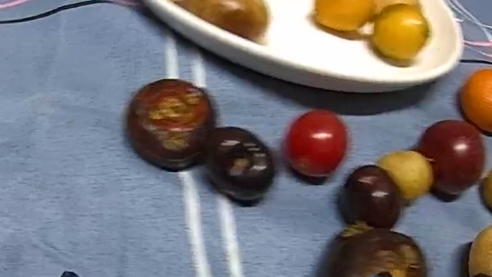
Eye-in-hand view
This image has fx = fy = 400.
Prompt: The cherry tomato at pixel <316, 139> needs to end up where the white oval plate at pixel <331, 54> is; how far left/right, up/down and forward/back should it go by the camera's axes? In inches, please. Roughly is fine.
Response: 1 inch to the right; 2 inches up; 3 inches forward

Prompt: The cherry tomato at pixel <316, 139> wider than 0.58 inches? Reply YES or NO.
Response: YES

